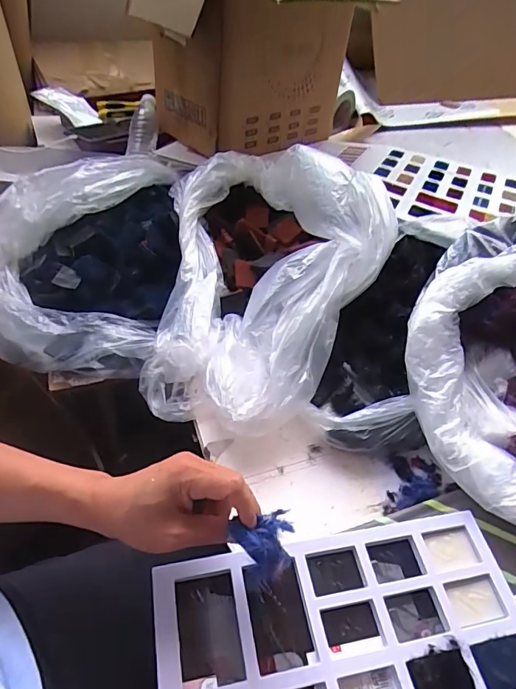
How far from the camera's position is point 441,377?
1.832 feet

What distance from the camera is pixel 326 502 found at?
0.561 m

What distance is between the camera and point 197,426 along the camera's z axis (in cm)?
62.1

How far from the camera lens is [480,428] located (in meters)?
0.567

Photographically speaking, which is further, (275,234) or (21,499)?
(275,234)

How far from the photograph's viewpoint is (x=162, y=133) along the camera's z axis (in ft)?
3.849

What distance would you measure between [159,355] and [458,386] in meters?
0.393

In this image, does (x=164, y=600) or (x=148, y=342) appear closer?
(x=164, y=600)

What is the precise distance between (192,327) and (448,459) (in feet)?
1.193

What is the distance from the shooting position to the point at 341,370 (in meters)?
0.680

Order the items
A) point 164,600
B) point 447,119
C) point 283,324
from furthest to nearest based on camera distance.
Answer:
1. point 447,119
2. point 283,324
3. point 164,600

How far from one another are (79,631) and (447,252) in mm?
685

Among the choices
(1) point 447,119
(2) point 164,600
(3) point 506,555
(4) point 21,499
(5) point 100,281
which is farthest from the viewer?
(1) point 447,119

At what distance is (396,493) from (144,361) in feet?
1.262

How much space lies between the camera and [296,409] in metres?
0.603

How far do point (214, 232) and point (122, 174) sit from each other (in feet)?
0.702

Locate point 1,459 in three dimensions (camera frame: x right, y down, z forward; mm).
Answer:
(-218, 98, 387)

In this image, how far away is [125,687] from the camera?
0.422 metres

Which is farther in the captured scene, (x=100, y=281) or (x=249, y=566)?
(x=100, y=281)

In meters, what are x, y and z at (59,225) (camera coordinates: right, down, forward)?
(-0.361, -0.216, 0.828)

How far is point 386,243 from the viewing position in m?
0.692

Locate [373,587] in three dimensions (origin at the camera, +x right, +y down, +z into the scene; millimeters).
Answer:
(114, 239, 449)

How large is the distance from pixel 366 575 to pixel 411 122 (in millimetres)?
1401
